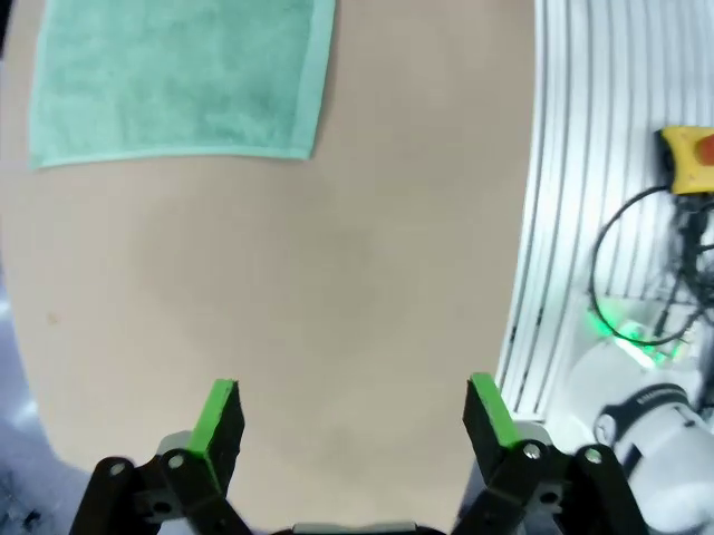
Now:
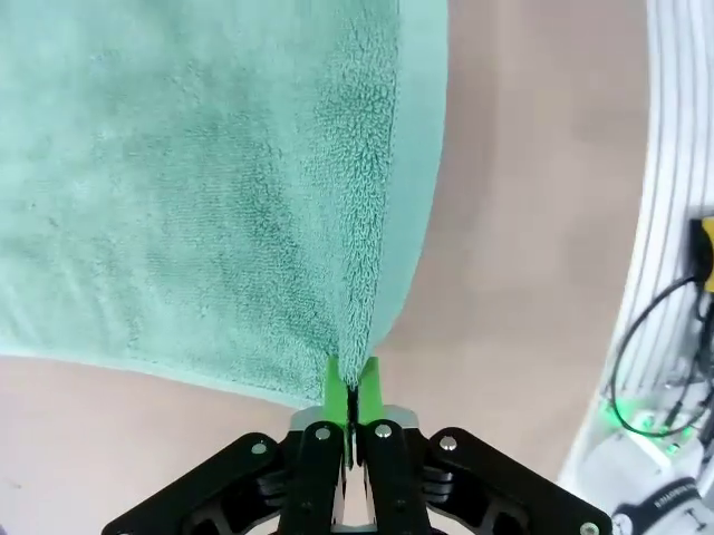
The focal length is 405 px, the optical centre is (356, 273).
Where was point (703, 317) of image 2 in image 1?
[683, 229]
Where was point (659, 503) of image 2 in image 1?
[642, 400]
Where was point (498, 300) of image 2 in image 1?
[422, 121]
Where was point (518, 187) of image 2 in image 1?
[429, 46]
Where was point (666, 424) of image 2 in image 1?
[654, 335]
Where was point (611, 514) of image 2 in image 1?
[596, 416]
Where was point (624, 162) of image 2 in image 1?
[515, 31]
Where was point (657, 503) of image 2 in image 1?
[640, 400]
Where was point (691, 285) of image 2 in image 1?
[665, 194]
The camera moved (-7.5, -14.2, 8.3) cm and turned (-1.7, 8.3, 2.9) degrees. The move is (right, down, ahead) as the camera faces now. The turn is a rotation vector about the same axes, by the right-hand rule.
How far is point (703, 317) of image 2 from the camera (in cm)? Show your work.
Same point in image 1: (683, 229)
Lens distortion: too large to triangulate
Depth: about 37.1 cm
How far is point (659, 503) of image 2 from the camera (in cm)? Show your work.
Same point in image 1: (642, 400)
Lens distortion: too large to triangulate
Depth: about 29.9 cm
